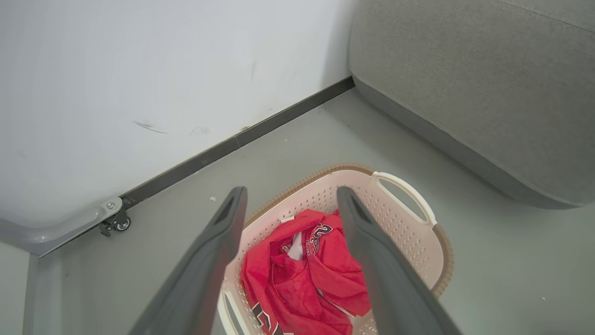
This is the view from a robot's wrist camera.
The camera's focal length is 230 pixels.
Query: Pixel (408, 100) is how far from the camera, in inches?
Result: 19.9 inches, roughly.
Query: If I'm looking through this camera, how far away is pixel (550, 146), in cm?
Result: Estimated at 31.7 centimeters.
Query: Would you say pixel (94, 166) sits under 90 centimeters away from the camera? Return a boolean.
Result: true
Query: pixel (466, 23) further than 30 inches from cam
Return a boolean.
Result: false
